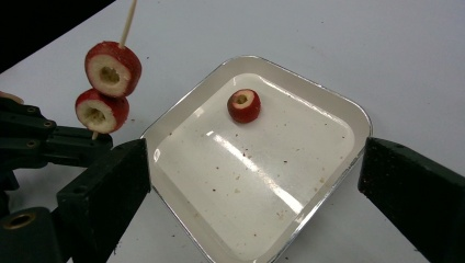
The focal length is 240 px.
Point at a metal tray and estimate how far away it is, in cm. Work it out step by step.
Location: (246, 178)
Edges: (185, 227), (305, 80)
Apparent span = √((305 − 185)² + (227 − 80)²) = 190 px
Real span ≈ 15.0 cm
Depth = focal length × real span ÷ apparent span = 240 × 15.0 ÷ 190 = 18.9 cm
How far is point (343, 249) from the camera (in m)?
0.146
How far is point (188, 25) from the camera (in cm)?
32.6
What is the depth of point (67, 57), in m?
0.362
